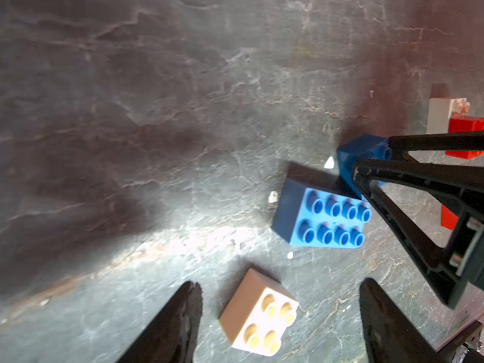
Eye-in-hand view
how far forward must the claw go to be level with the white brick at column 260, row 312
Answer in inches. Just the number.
1.0
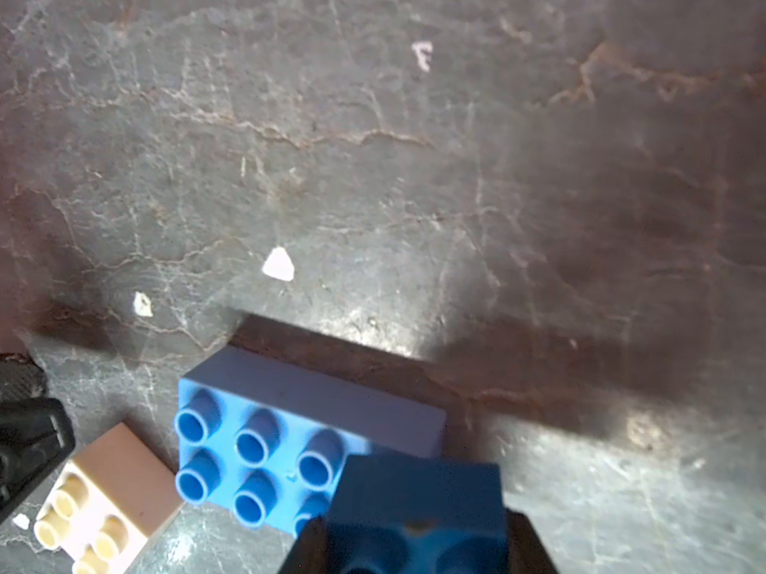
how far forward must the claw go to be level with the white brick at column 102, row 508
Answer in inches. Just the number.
1.4
